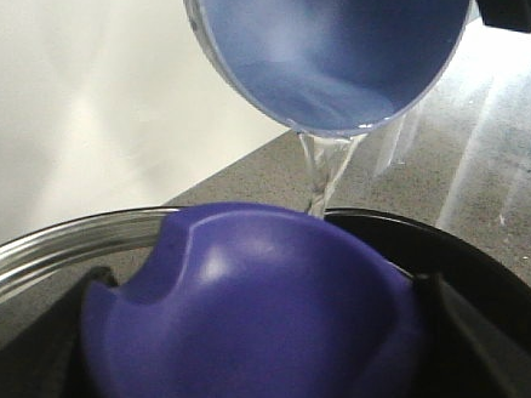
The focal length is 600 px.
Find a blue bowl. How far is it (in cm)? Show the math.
Location: (263, 337)
Edge pixels: (81, 331), (423, 331)
Size in pixels = 423 - 81 = 342 px
Real size ~ 5.2 cm
Depth = focal length * real size / size in pixels = 600 * 5.2 / 342 = 9.1 cm
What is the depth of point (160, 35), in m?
0.45
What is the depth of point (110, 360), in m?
0.08
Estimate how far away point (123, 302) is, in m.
0.09
